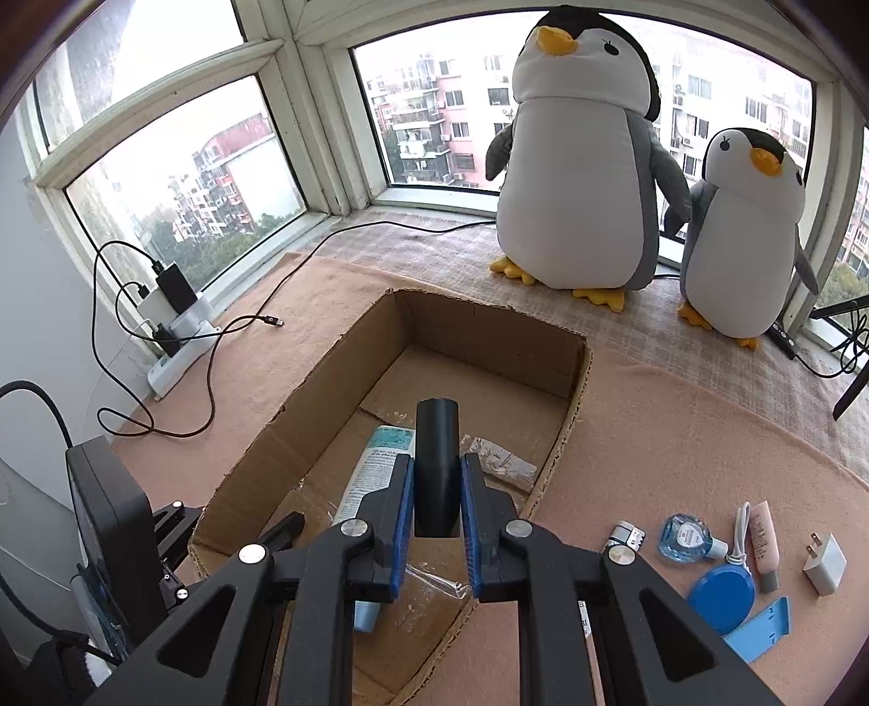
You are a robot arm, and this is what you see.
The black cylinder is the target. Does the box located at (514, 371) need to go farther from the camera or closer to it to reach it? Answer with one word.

closer

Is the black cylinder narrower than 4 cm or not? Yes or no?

yes

